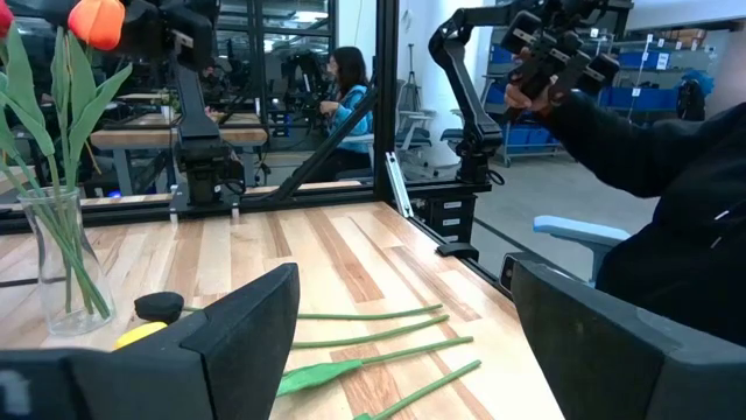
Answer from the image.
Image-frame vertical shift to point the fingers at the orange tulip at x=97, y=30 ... Up.
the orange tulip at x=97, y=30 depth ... 32.7 cm.
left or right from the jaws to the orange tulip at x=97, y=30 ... Left.
